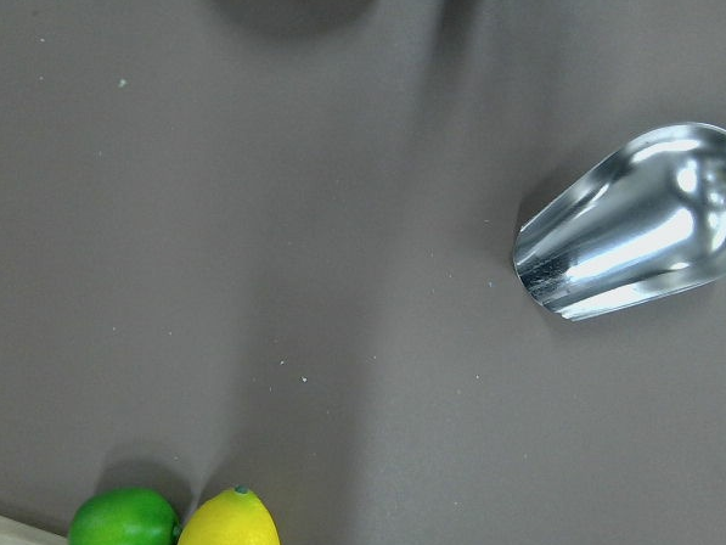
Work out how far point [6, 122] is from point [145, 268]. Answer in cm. Roughly 14.9 centimeters in a straight line.
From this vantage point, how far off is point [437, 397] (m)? Depth: 0.377 meters.
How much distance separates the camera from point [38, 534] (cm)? Estimated at 39.7 centimeters.
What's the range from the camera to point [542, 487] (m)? Close to 0.370 meters.
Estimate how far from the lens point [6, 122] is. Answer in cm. It's about 40.5 centimeters away.
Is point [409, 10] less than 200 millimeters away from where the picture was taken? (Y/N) N
